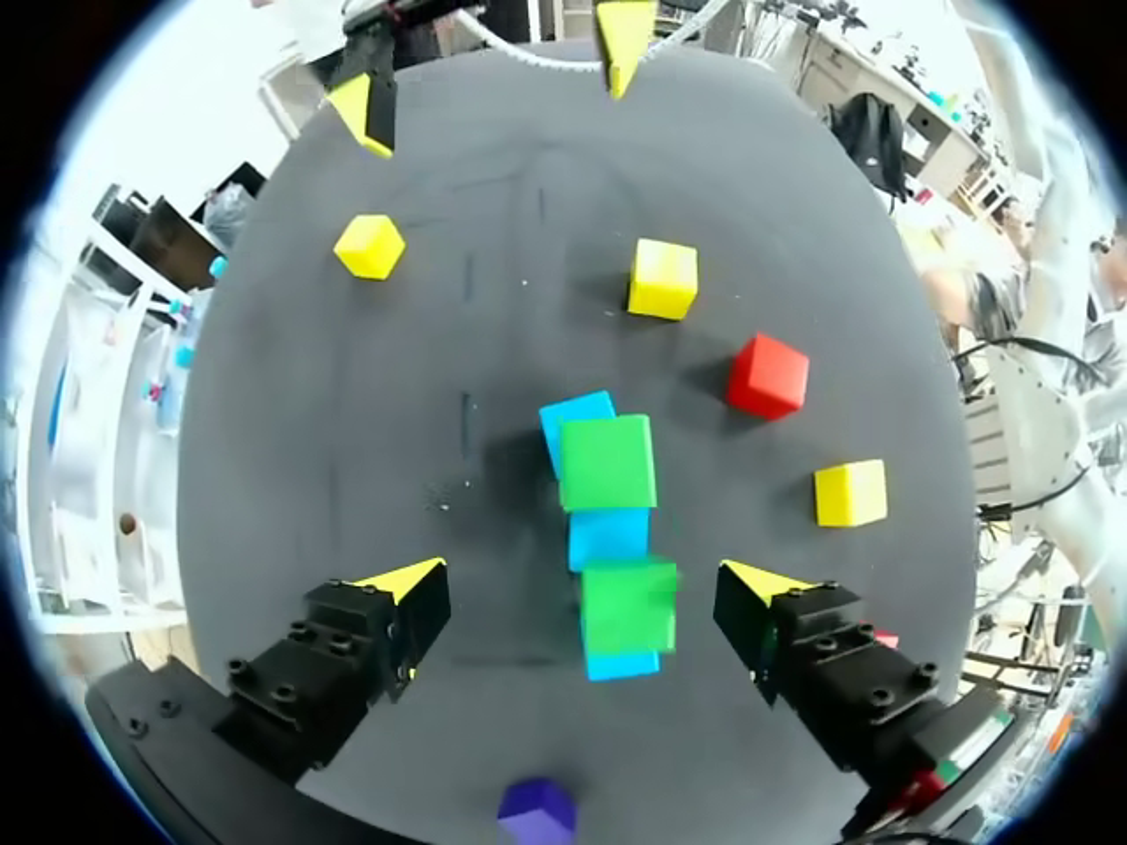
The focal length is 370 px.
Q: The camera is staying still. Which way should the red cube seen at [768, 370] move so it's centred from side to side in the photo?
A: Left
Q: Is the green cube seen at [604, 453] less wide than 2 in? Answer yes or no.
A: Yes
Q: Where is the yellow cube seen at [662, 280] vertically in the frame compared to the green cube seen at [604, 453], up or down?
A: Up
